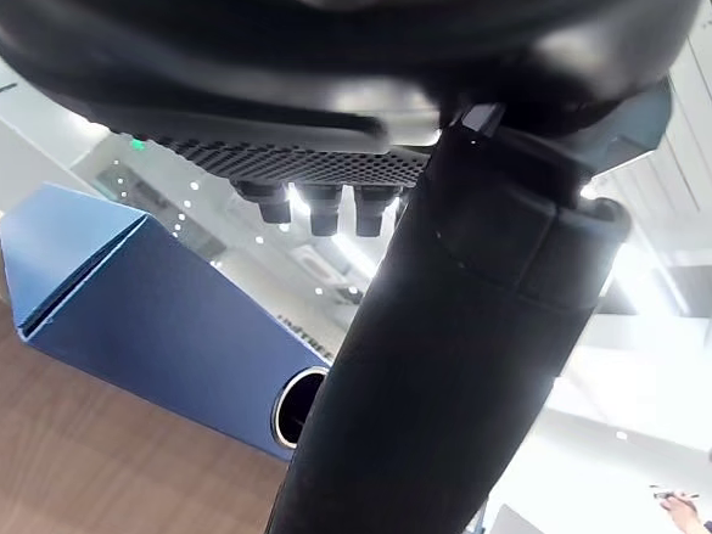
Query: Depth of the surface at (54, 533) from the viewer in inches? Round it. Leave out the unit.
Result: 17
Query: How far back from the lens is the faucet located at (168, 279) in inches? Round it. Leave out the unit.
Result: Not in frame.
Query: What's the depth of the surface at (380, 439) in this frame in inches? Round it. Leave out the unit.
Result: 2
